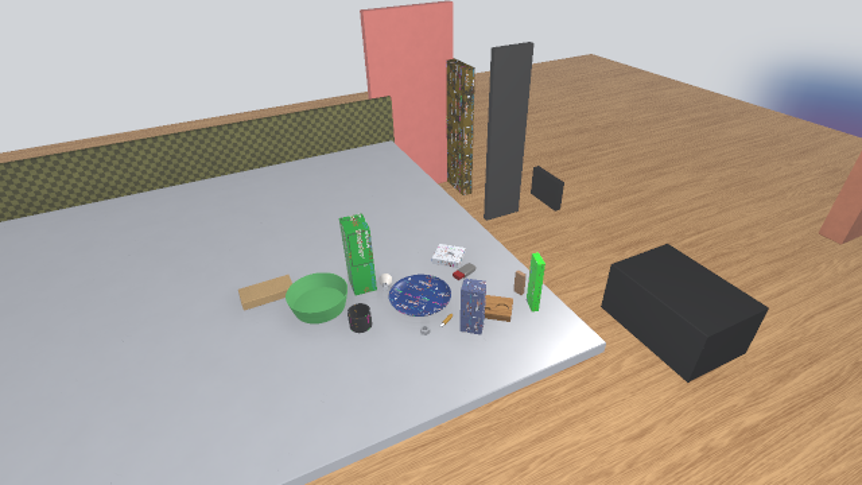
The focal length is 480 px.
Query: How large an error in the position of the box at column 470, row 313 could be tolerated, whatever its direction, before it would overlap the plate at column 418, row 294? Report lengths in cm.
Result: ~4 cm
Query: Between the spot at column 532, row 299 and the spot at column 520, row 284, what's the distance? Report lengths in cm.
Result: ~6 cm
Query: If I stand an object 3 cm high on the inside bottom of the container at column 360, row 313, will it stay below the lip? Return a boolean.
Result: true
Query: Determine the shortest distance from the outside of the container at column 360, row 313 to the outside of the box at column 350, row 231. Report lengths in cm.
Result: ~7 cm
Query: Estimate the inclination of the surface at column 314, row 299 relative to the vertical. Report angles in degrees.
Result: ~90°
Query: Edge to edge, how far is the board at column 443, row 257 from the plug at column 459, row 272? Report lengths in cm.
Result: ~1 cm
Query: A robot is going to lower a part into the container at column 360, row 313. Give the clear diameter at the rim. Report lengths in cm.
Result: ~4 cm
